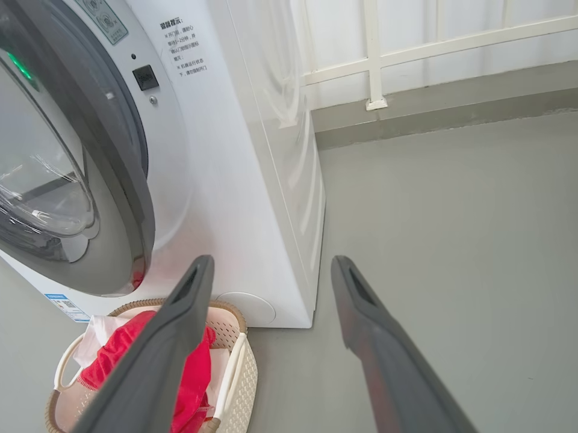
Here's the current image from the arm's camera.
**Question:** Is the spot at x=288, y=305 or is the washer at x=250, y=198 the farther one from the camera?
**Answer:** spot at x=288, y=305

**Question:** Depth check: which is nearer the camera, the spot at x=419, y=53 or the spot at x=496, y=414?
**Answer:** spot at x=496, y=414

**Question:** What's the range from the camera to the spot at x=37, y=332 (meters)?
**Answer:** 0.727

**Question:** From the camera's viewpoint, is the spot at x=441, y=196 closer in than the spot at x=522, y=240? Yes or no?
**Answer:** no

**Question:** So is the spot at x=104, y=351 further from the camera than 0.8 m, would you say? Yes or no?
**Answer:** no

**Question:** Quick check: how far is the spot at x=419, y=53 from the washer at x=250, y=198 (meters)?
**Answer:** 1.100

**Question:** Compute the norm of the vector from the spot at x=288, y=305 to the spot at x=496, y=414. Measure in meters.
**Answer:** 0.330

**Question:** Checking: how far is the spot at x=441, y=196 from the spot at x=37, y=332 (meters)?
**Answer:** 1.161

